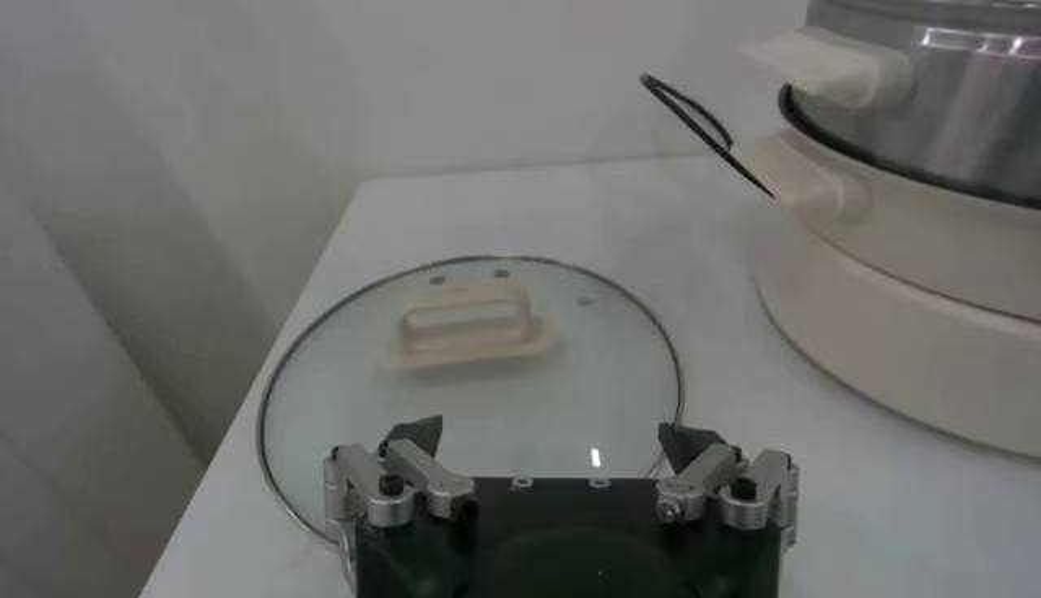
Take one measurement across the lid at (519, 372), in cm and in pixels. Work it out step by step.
Actual size ~ 28.5 cm
Endpoints: (259, 419), (670, 346)
Size in pixels = sqrt((670 - 259)**2 + (419 - 346)**2) = 417 px
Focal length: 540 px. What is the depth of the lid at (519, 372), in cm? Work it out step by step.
Distance = focal length * actual size / size in pixels = 540 * 28.5 / 417 = 36.9 cm
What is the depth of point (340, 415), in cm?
35.0
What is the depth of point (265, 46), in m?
0.56
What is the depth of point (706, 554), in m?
0.14
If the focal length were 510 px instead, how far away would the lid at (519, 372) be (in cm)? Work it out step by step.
Distance = focal length * actual size / size in pixels = 510 * 28.5 / 417 = 34.9 cm
